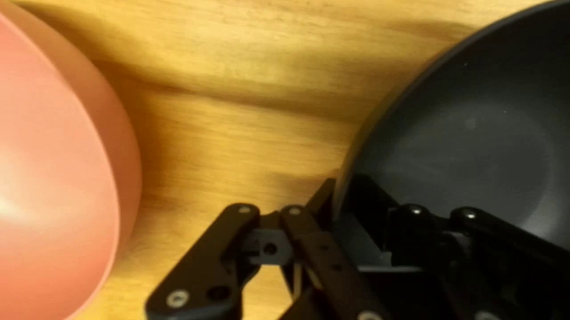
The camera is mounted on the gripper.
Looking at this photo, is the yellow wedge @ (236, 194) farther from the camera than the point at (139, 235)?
The camera can't see the yellow wedge from here.
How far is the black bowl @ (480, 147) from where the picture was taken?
Approx. 17.0 centimetres.
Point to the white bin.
This image doesn't seem to have a white bin in it.
